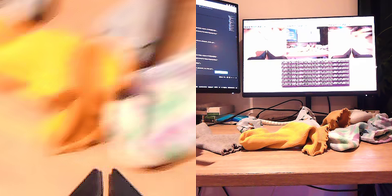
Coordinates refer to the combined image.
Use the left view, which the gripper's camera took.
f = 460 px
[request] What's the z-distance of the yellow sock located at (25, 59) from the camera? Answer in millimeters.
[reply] I'd estimate 378 mm.
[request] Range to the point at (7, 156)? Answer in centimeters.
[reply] 36.0 cm or so.
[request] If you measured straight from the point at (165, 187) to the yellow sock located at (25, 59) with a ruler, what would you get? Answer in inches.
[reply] 6.1 in
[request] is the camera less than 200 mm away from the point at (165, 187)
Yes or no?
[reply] no
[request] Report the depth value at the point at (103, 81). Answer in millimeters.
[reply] That's 348 mm.
